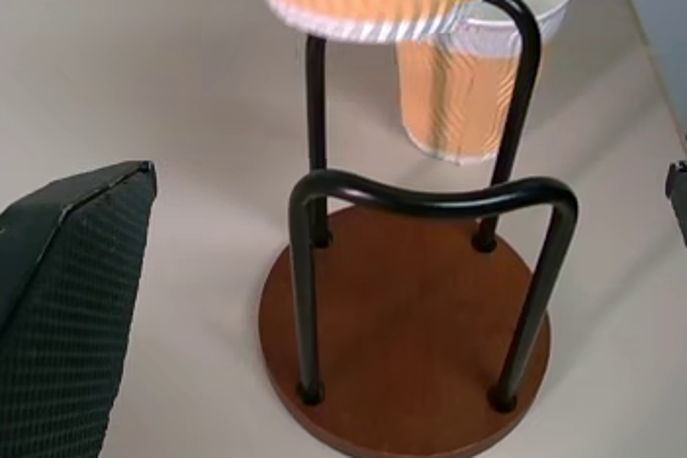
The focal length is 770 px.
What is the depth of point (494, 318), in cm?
27.8
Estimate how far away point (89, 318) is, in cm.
7.9
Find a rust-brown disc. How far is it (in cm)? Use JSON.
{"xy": [419, 308], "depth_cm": 28.1}
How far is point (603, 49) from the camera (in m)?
0.390
